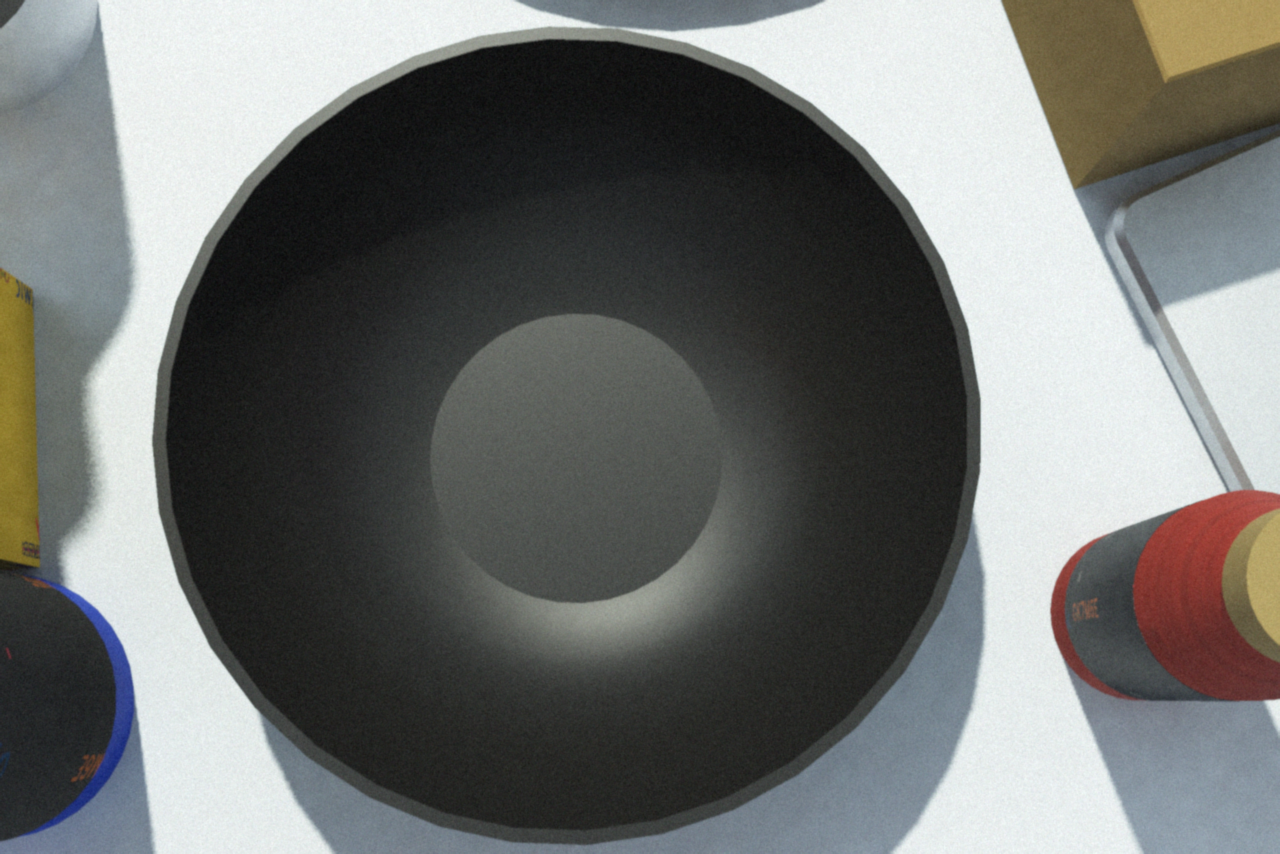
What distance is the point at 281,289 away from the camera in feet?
1.312

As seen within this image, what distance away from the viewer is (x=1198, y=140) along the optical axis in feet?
1.411

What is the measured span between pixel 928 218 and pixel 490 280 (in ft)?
0.376

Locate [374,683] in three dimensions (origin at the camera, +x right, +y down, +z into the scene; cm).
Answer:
(-6.2, 5.9, 39.2)

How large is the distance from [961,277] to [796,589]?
0.095m

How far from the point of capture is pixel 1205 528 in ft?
1.089

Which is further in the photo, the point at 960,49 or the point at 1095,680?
the point at 960,49

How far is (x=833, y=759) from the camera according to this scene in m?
0.417

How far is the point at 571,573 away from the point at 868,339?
9.3 cm

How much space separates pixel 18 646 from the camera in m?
0.347

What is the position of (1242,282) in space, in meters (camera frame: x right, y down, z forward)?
(0.151, -0.036, 0.424)

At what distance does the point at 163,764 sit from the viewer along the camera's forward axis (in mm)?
416

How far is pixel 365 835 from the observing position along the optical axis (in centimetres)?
41.4

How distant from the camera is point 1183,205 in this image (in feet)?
1.401

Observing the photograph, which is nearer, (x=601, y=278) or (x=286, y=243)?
(x=286, y=243)

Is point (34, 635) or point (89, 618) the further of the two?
point (89, 618)

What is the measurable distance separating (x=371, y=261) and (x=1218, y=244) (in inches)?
8.34

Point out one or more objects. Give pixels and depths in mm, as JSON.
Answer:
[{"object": "bowl", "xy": [567, 435], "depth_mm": 425}]
